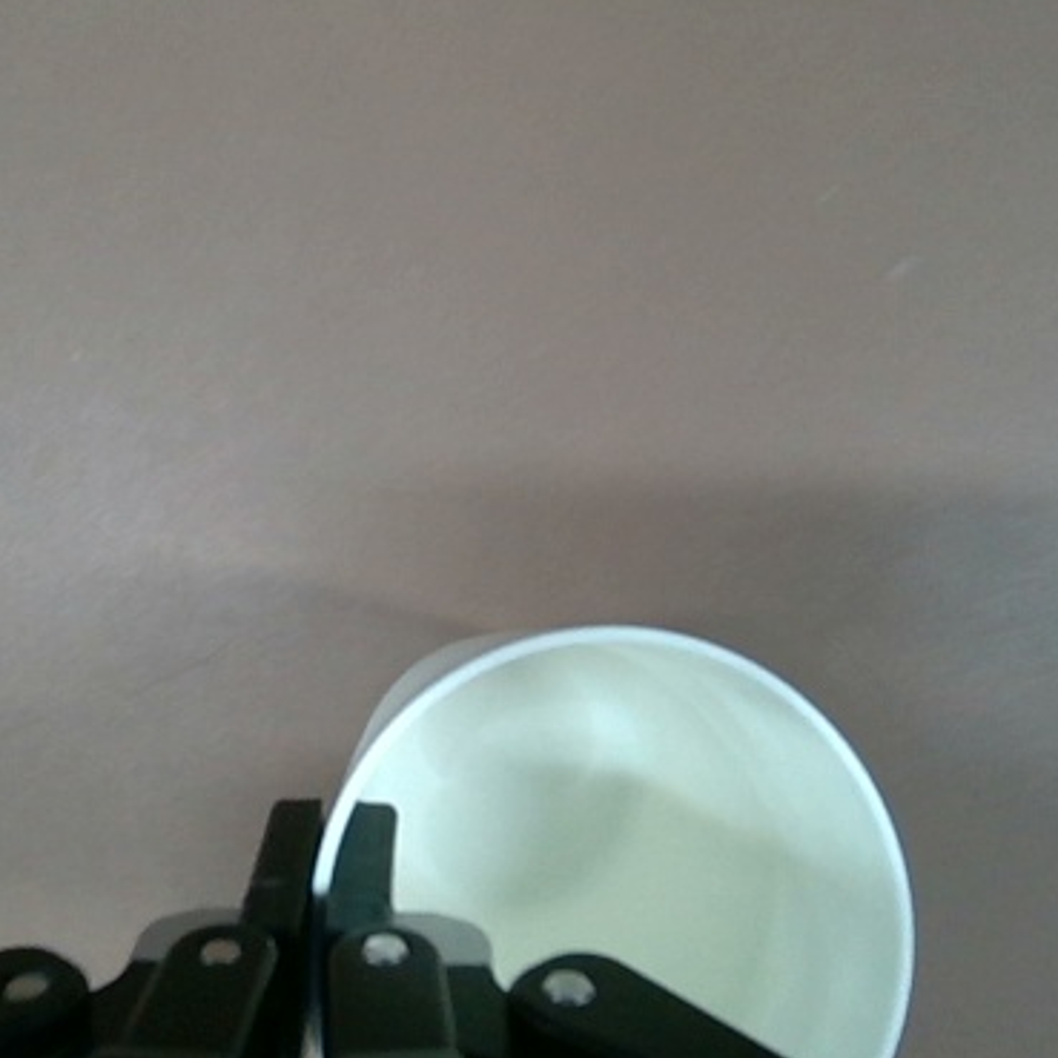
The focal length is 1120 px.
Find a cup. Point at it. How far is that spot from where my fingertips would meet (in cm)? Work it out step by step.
Where the fingertips would meet: pixel (329, 908), depth ≈ 16.4 cm
Cup: pixel (615, 789), depth ≈ 20.7 cm
Ahead = object depth - fingertip depth = 20.7 - 16.4 = 4.3 cm
Right of the fingertips ≈ 5.1 cm
Down from the fingertips ≈ -0.6 cm
Straight-line distance = sqrt(ahead^2 + right^2 + down^2) = sqrt(4.3^2 + 5.1^2 + (-0.6)^2) = 6.7 cm
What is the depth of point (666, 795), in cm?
19.9
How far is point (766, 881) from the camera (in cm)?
17.5
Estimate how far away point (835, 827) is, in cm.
16.1
